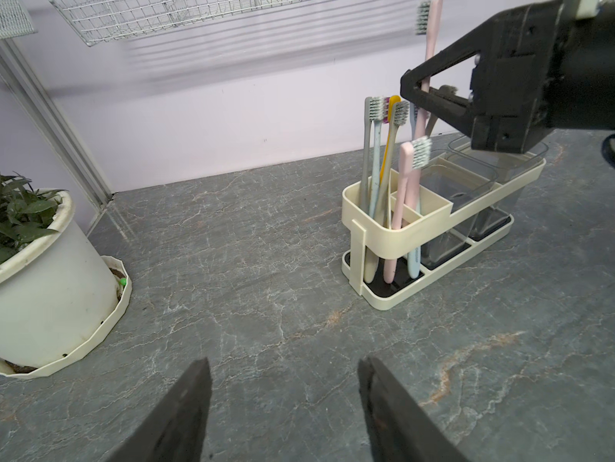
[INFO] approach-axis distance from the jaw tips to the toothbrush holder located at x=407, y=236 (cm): 15
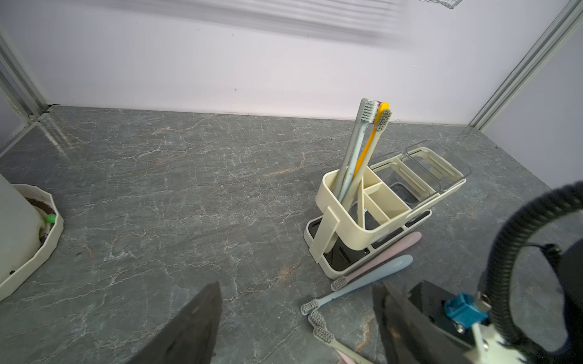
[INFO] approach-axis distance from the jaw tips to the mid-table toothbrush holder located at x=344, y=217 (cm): 11
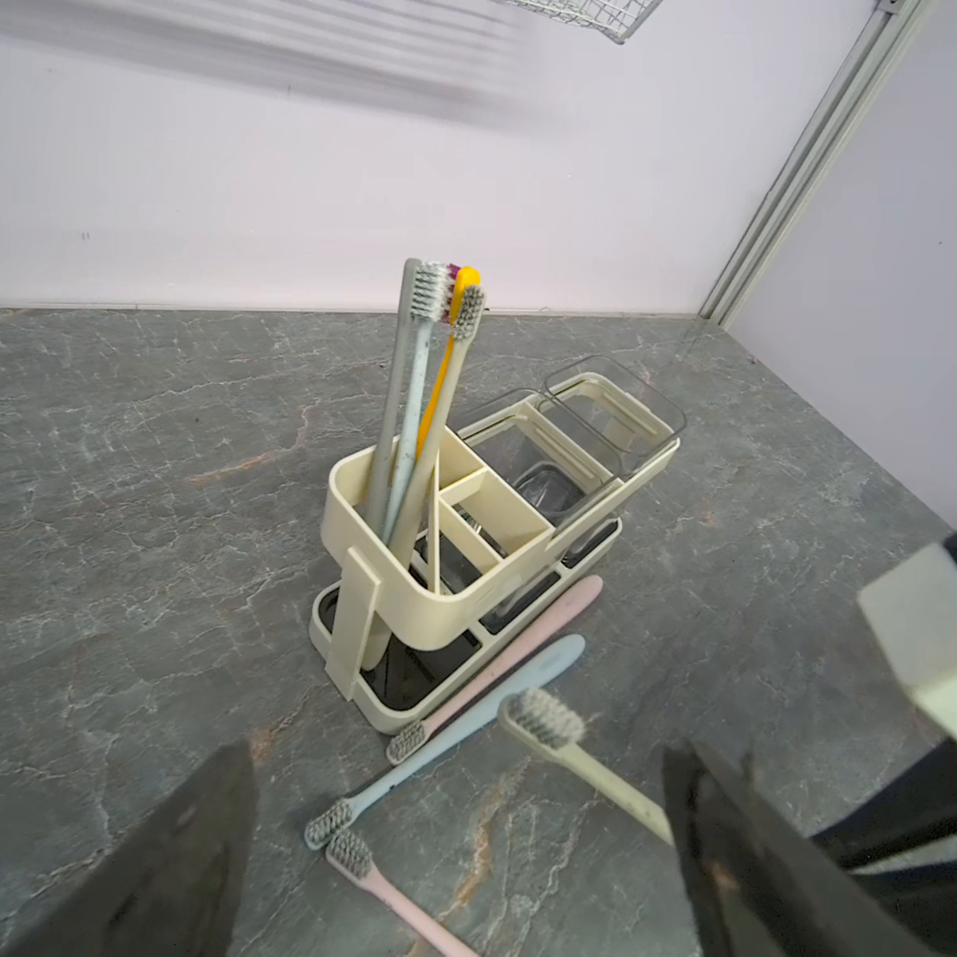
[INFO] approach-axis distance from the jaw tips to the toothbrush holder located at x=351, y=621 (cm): 13
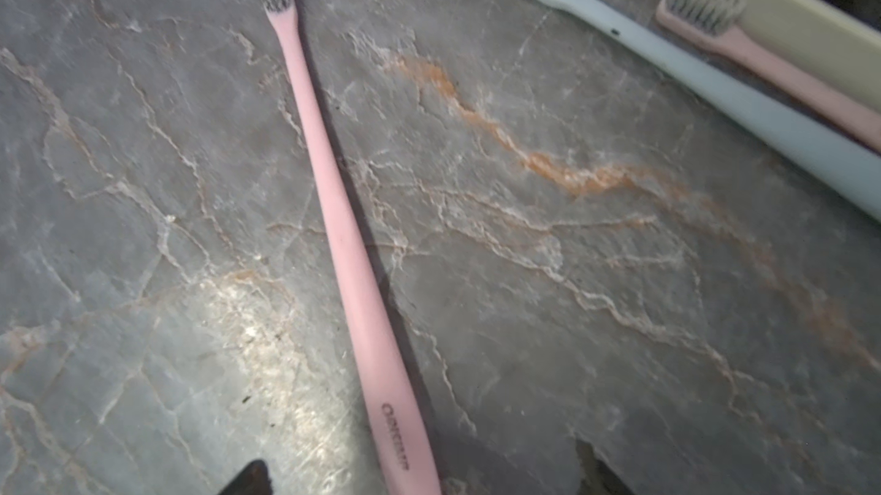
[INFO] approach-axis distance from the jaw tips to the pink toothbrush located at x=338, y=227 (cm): 6
